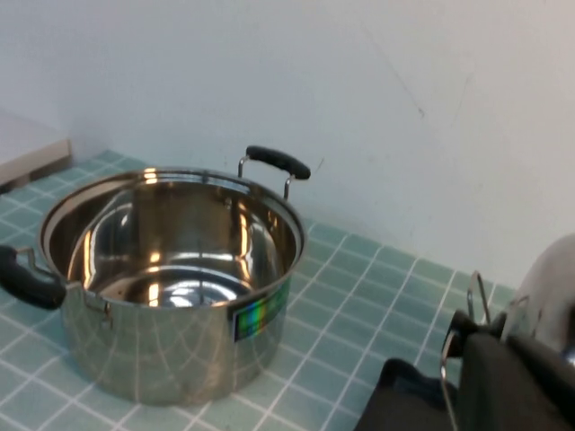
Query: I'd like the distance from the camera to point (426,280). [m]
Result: 0.688 meters
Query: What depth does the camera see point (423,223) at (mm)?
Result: 718 millimeters
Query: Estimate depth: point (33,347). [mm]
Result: 503 millimeters
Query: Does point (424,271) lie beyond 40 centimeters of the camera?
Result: yes
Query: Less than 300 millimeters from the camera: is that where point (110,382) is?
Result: no
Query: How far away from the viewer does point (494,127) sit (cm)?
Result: 61.5 centimeters
